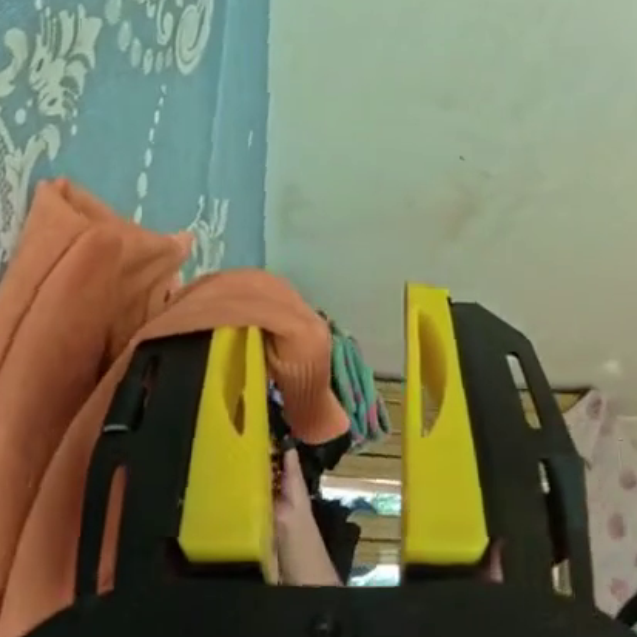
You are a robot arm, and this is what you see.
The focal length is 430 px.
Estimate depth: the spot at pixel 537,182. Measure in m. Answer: 1.012
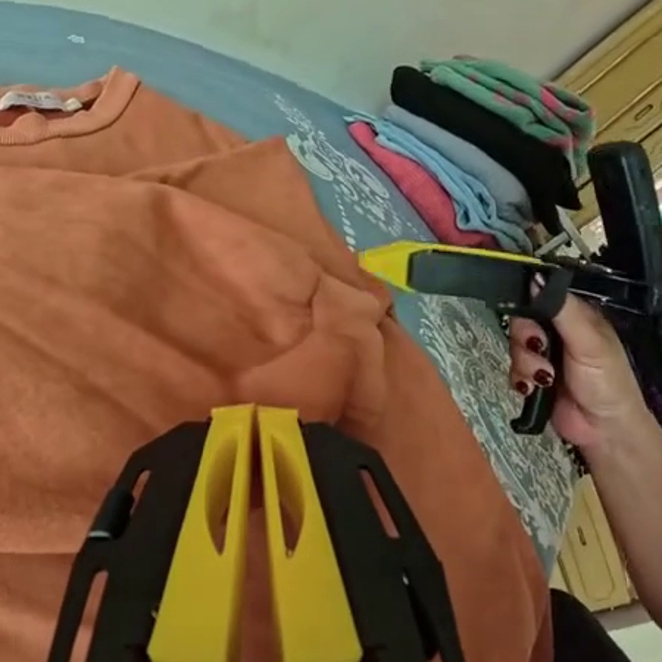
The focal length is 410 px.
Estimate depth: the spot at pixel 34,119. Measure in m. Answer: 0.297
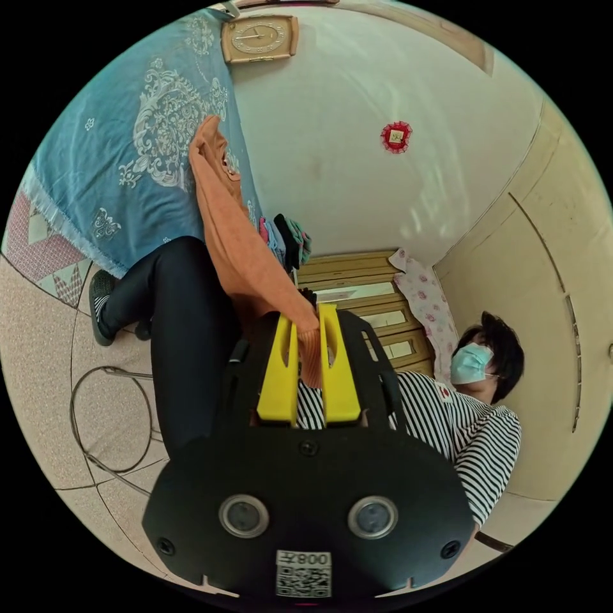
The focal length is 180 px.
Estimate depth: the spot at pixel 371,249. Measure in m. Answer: 2.543
